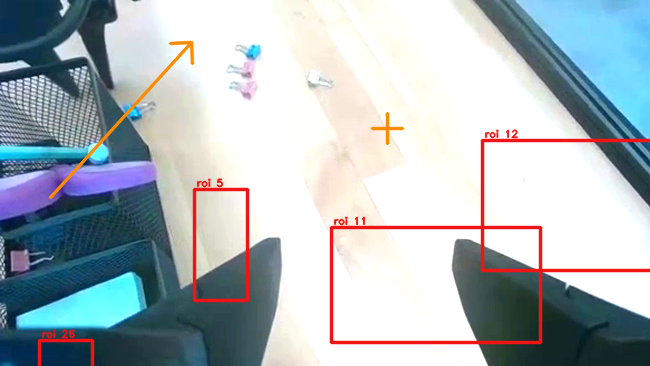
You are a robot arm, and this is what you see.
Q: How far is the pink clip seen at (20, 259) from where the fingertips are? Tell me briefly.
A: roughly 27.0cm
